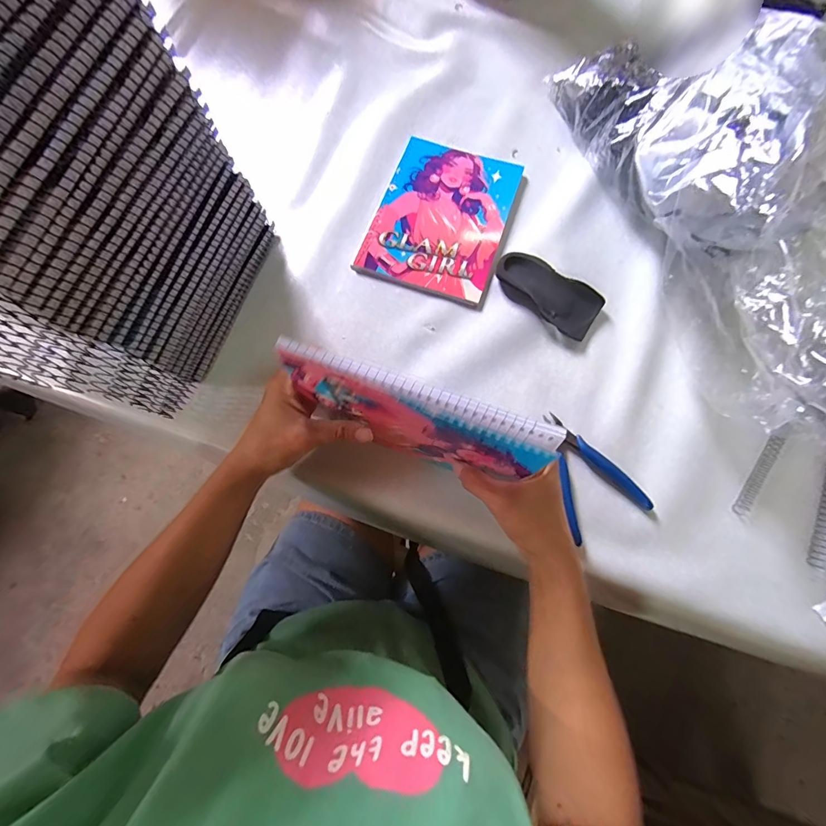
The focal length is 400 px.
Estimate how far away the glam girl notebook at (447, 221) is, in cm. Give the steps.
Edge pixels: (458, 149), (415, 289)
True size across the view ≈ 17.1 cm
Size in the image = √((458 - 415)² + (289 - 149)²) = 146 px
Depth = focal length × true size / size in the image = 400 × 17.1 / 146 = 46.8 cm
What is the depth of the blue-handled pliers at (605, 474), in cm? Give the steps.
Edge pixels: (546, 416), (654, 514)
True size across the view ≈ 14.1 cm
Size in the image = √((654 - 546)² + (514 - 416)²) = 146 px
Depth = focal length × true size / size in the image = 400 × 14.1 / 146 = 38.6 cm
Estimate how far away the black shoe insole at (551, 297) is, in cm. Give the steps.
Edge pixels: (498, 262), (594, 321)
True size across the view ≈ 12.4 cm
Size in the image = √((594 - 498)² + (321 - 262)²) = 113 px
Depth = focal length × true size / size in the image = 400 × 12.4 / 113 = 43.9 cm
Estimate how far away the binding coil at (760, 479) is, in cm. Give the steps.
Edge pixels: (780, 434), (738, 515)
True size across the view ≈ 9.0 cm
Size in the image = √((780 - 738)² + (515 - 434)²) = 91 px
Depth = focal length × true size / size in the image = 400 × 9.0 / 91 = 39.6 cm
